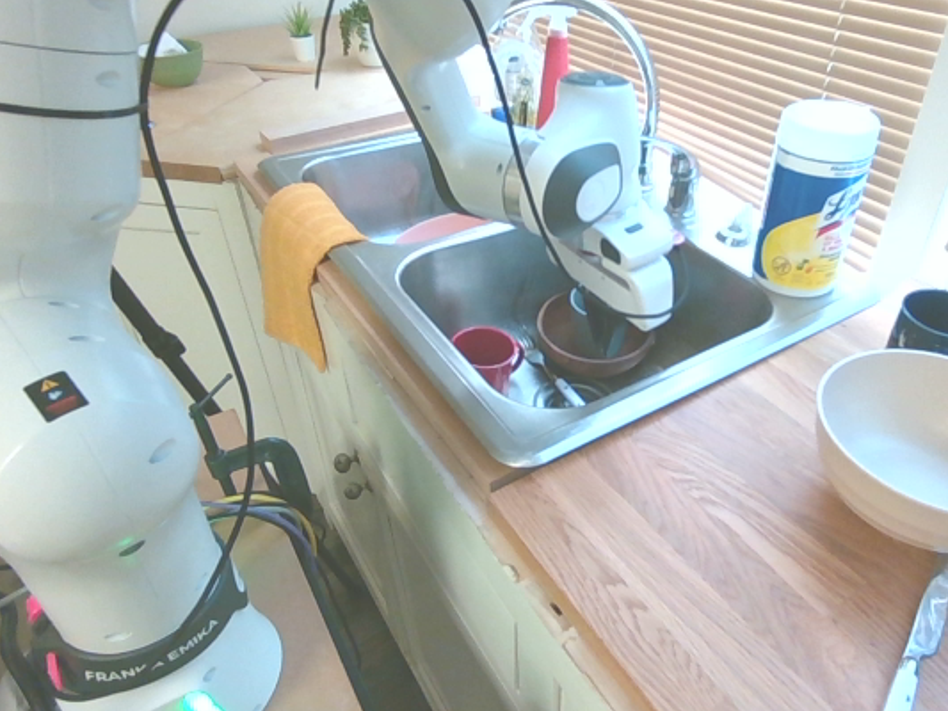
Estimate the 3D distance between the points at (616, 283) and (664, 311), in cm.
6.1
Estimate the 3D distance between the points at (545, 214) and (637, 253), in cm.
12.8
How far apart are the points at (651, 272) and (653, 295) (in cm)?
2.5
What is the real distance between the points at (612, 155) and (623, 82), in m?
0.075
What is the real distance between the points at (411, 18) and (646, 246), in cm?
33.9
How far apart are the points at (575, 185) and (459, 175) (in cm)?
12.1
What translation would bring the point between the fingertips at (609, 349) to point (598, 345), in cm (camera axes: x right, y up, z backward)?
-1.4, 0.5, 0.5
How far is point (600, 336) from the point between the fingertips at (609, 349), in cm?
2.3
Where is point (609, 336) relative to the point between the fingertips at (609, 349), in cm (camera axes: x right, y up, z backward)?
-0.4, 1.6, 4.2
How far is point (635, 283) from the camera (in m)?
0.725
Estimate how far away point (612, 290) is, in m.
0.785
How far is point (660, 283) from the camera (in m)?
0.738
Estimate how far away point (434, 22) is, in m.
0.467
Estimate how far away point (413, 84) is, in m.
0.581
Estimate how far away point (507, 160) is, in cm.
64.7
